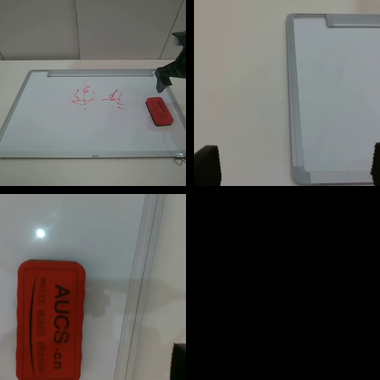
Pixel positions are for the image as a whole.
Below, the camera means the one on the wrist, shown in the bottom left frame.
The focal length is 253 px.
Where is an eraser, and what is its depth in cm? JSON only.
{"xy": [50, 320], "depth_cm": 22.1}
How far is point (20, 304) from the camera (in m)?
0.219
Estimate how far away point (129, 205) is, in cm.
23.0
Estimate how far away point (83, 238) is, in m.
0.232
